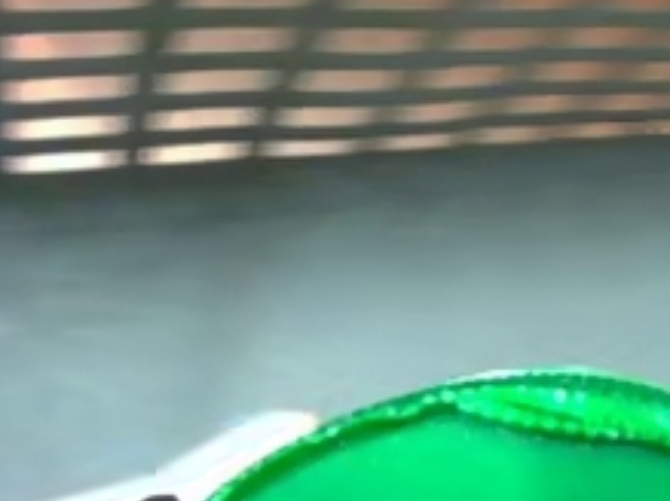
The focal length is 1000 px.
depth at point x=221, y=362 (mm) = 326
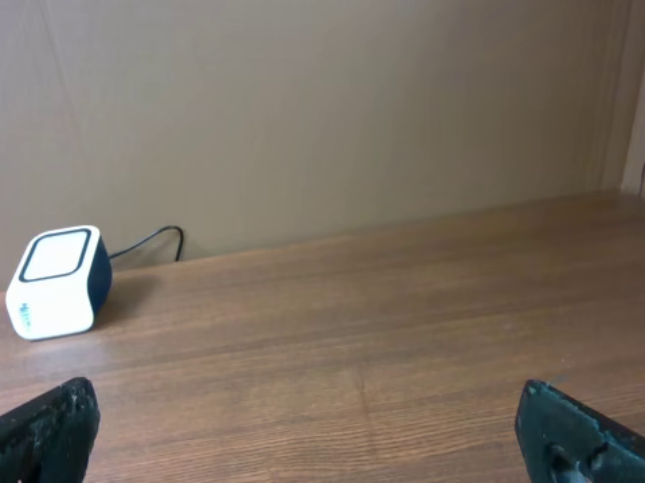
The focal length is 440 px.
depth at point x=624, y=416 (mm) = 310
